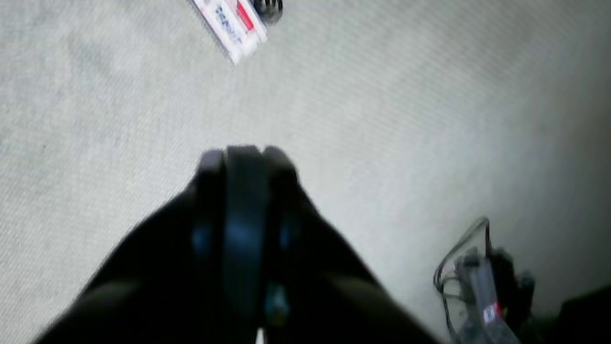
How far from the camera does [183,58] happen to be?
1.803ft

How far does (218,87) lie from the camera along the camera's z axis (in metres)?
0.586

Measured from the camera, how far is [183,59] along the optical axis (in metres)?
0.550

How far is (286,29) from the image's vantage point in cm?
59.0

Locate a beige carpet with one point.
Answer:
[82,69]

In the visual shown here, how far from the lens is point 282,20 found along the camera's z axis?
1.912 feet

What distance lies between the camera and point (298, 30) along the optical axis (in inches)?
23.47

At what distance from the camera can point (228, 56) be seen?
573 mm

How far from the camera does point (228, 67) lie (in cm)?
57.9
